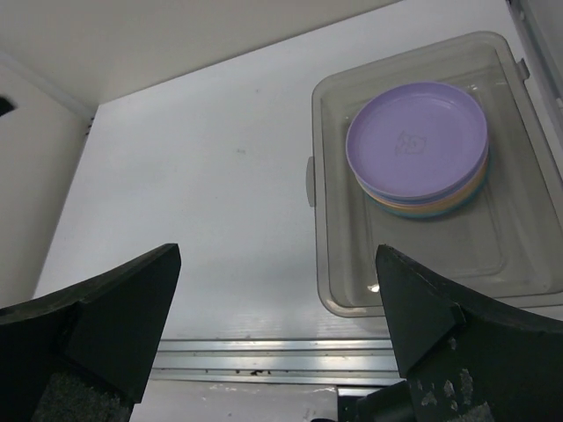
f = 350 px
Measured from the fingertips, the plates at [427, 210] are 16.3 in away.
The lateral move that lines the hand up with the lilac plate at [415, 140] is 7.7 in right.
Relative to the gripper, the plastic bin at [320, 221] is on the right.
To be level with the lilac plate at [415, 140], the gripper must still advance 13.3 in.
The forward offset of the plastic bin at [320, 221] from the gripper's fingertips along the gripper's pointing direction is 9.1 in.
